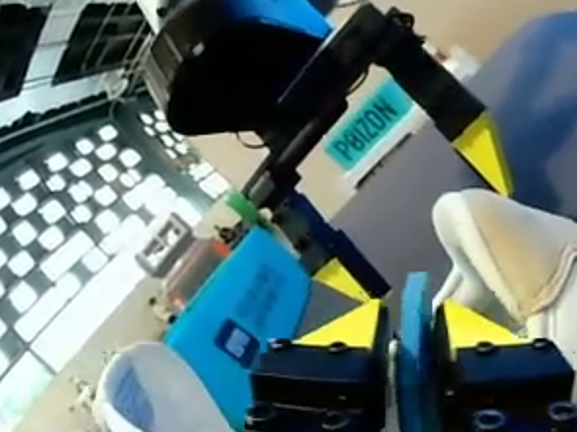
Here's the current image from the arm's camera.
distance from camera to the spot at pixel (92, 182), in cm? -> 660
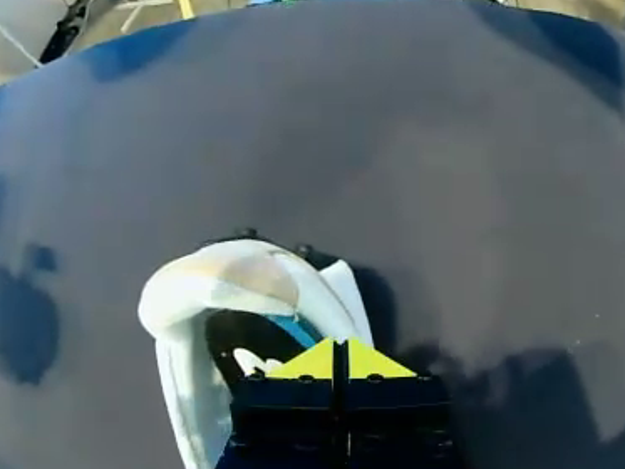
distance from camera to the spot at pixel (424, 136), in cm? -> 23
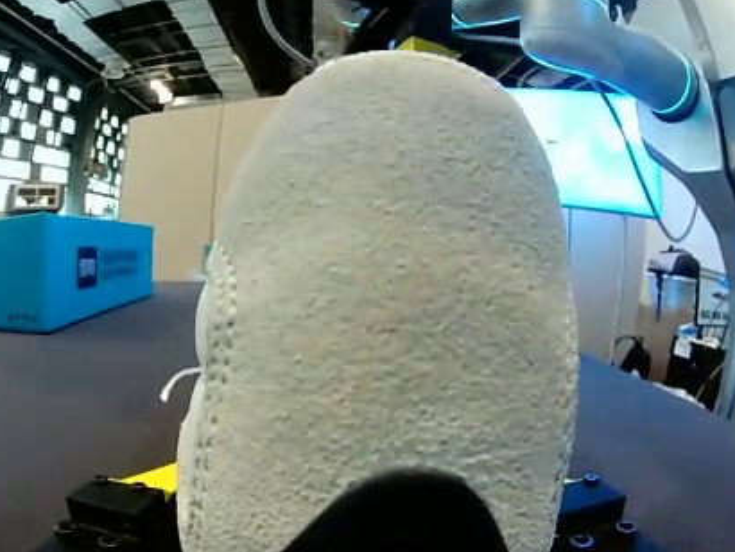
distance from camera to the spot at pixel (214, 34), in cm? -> 435
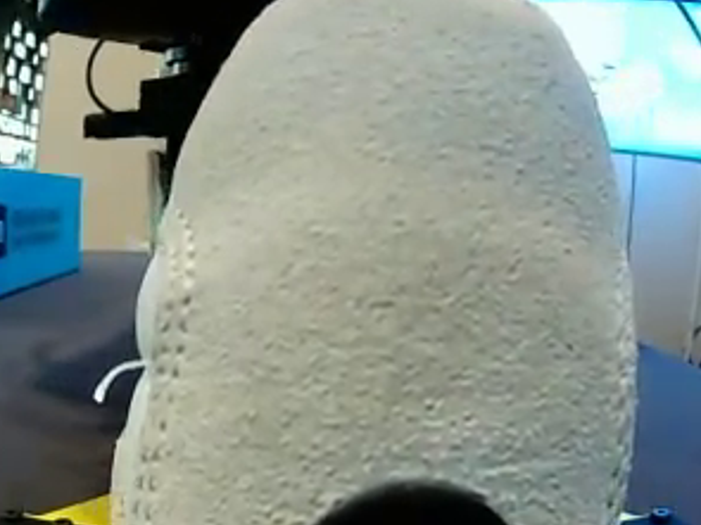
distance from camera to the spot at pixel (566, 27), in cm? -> 174
